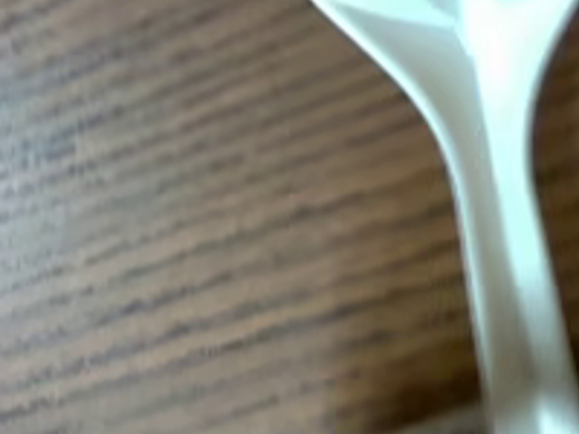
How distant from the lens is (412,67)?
0.297 feet

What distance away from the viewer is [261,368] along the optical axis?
11.0 centimetres

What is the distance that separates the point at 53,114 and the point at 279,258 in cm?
2.9

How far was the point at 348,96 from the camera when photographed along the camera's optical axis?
0.098 meters

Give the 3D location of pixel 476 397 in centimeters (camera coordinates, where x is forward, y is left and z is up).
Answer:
(10.3, -2.1, -2.0)

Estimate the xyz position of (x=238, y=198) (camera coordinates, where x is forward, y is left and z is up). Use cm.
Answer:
(10.5, 0.5, 0.2)

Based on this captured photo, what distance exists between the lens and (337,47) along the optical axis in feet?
0.319

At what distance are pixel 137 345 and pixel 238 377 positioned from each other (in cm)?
1.2

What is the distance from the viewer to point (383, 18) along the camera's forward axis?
9.0cm

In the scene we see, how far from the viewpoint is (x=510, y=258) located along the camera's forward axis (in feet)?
0.311

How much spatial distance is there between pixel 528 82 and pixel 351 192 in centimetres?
2.3

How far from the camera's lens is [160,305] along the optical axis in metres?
0.111

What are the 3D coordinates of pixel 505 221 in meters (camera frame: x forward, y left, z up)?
(0.094, -0.022, 0.000)

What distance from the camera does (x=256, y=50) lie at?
0.100 meters

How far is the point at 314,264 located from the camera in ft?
0.343

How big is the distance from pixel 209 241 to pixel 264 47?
0.023 m

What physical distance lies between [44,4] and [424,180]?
4.5cm
